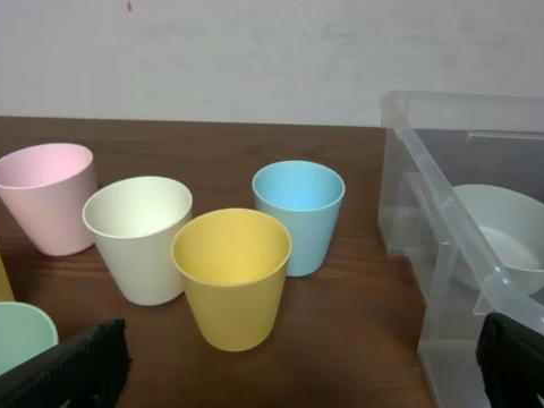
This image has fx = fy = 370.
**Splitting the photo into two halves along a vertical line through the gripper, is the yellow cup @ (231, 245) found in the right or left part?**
Left.

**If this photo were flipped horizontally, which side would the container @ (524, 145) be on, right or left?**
Left.

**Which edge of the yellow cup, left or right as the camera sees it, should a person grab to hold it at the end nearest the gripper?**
Right.

